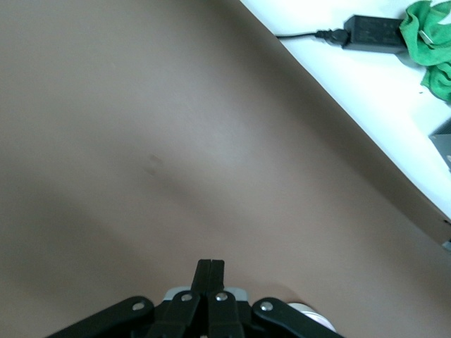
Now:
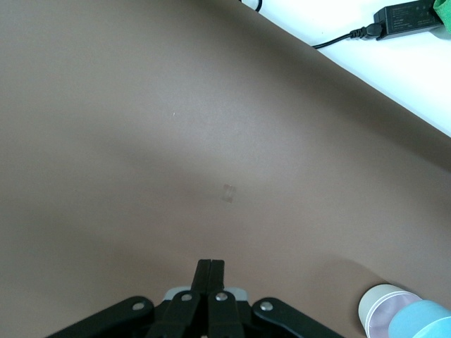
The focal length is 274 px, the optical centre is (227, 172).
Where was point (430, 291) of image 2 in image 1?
[345, 321]
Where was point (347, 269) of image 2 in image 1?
[263, 278]
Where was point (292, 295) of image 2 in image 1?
hidden
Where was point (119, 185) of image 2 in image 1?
[35, 127]
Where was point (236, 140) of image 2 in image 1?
[174, 111]
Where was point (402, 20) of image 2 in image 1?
[367, 32]
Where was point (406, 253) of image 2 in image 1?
[328, 275]
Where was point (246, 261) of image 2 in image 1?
[155, 244]
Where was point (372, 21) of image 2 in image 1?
[341, 28]
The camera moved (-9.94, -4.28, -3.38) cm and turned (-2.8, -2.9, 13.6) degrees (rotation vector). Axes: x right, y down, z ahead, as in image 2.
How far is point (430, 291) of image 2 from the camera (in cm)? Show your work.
Same point in image 1: (345, 321)
Lens distortion: small
Without the rotation = (345, 321) rotated by (2.8, 2.9, -13.6) degrees = (389, 275)
Disparity in x = 389 - 430 = -41 px
Pixels from centre = 389 - 227 = 162 px
Depth = (focal length · move right - pixels from centre · move ahead) / disparity = (274 · (-9.94) - 162 · (-3.38)) / (-41) = (-2723.56 - (-547.56)) / (-41) = -2176 / (-41) = 53.1 cm
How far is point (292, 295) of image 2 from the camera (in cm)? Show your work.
Same point in image 1: hidden, so can't triangulate
Depth ≈ 50.5 cm
